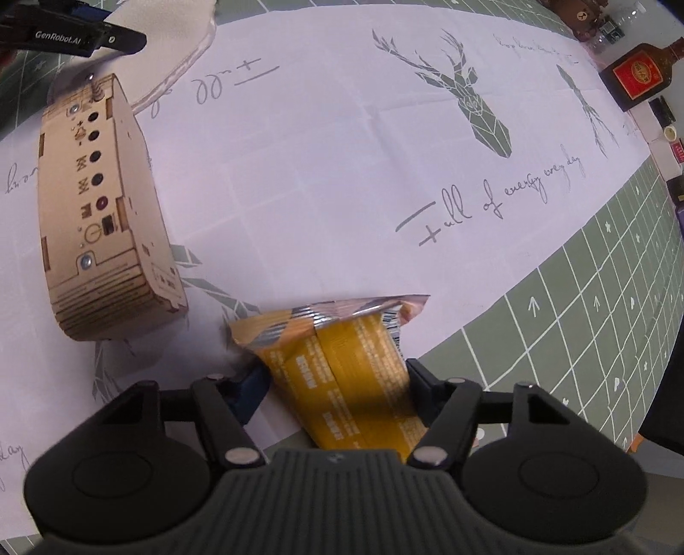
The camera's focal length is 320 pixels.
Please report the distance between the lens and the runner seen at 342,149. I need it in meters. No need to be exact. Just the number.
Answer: 0.19
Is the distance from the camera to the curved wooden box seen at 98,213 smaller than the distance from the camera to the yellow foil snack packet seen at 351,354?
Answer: Yep.
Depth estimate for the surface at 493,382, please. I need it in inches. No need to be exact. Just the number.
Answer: 8
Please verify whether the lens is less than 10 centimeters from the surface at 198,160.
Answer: Nope.
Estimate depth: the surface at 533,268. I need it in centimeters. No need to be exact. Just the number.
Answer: 21
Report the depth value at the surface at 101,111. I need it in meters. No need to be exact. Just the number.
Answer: 0.09
